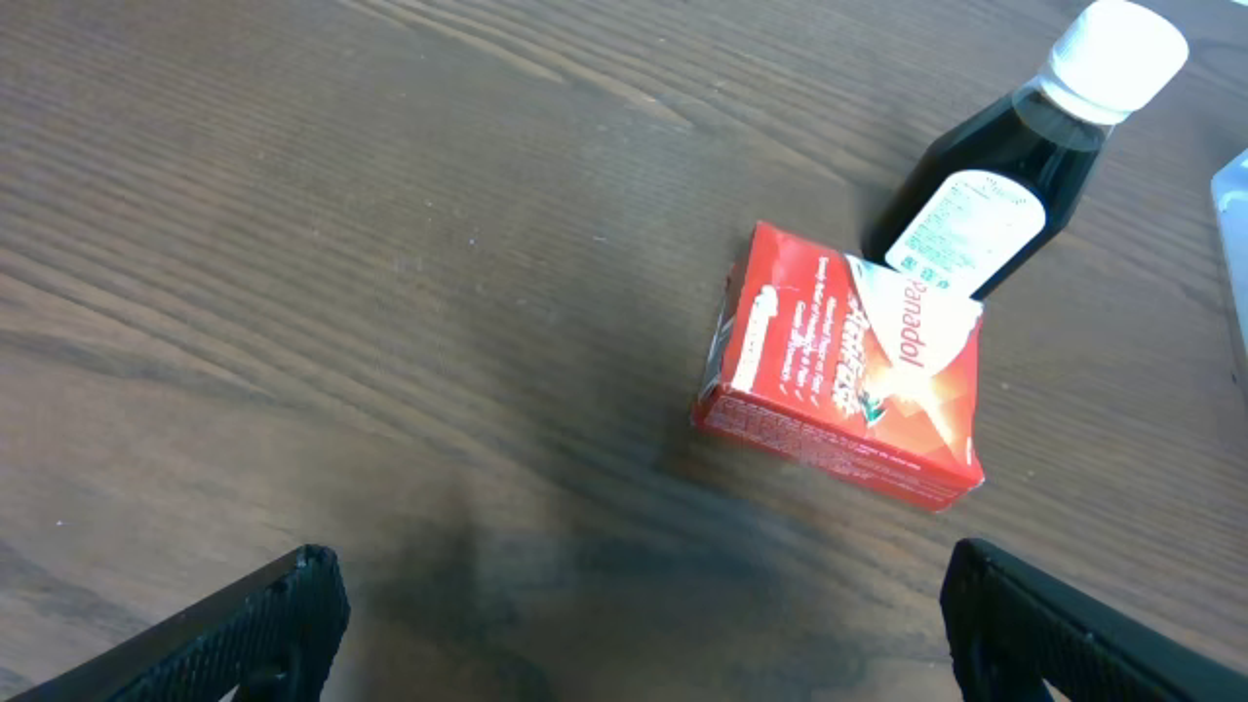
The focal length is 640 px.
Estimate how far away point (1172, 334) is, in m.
0.279
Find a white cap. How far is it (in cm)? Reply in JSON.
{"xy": [1120, 51], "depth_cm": 17.4}
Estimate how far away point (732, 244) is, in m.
0.258
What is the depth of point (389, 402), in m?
0.198
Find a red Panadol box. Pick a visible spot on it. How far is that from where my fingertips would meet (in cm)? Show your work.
Where the fingertips would meet: pixel (622, 576), depth ~ 9.5 cm
Red Panadol box: pixel (839, 387), depth ~ 19.4 cm
Ahead = object depth - fingertip depth = 19.4 - 9.5 = 9.9 cm
Right of the fingertips ~ 6.6 cm
Down from the fingertips ~ -2.3 cm
Total distance = sqrt(ahead**2 + right**2 + down**2) = sqrt(9.9**2 + 6.6**2 + (-2.3)**2) = 12.1 cm
